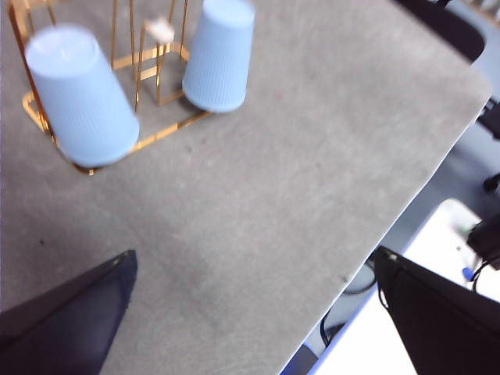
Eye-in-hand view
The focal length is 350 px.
How far is the blue cup seen at (x=214, y=82) from the fingertips, broken down into sideways, up-down and forward-back? Round it.
Answer:
5 centimeters to the left, 4 centimeters up and 32 centimeters forward to get there.
